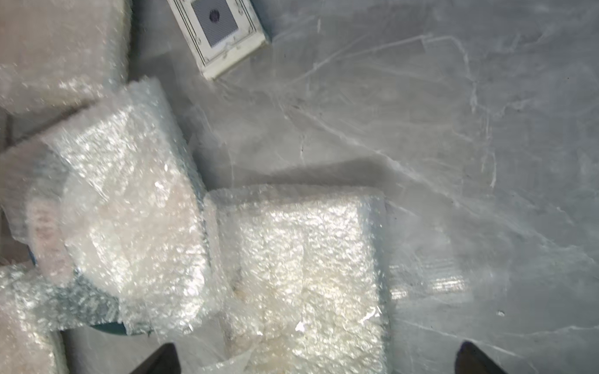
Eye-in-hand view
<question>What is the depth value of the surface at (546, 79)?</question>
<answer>21.6 cm.</answer>
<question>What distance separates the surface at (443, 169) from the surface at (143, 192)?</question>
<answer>26.4 cm.</answer>
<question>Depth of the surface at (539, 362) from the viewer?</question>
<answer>23.7 cm.</answer>
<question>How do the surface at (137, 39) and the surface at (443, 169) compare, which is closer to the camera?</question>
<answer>The surface at (443, 169).</answer>
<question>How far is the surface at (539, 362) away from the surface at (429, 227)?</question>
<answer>14.5 cm.</answer>
